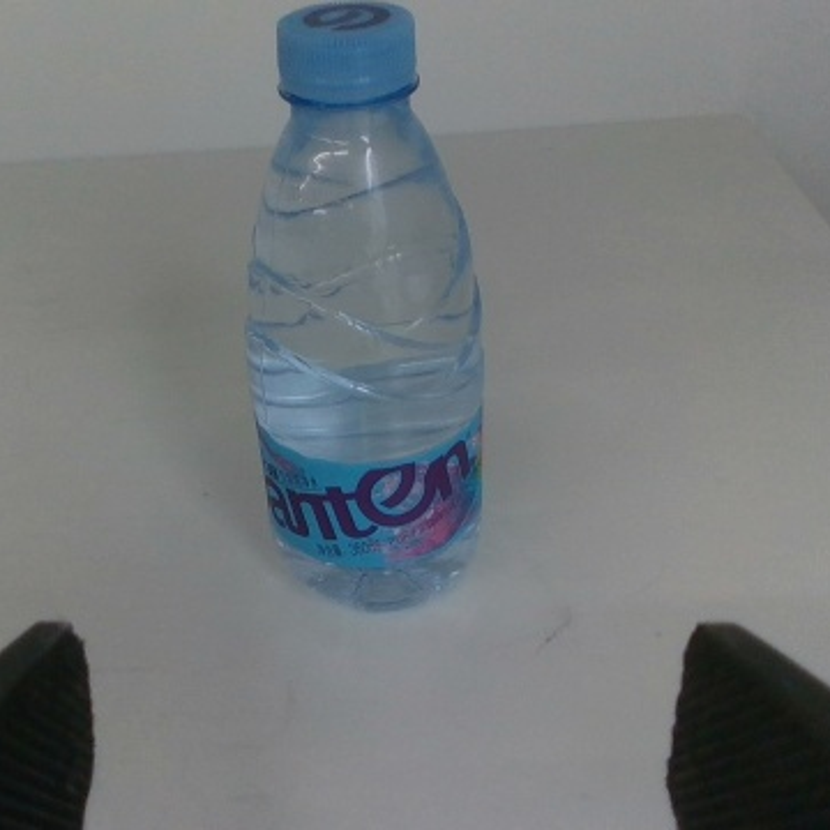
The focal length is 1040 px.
Distance, please: fingertips to the bottle. (Unit: cm) Answer in JSON. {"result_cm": 15}
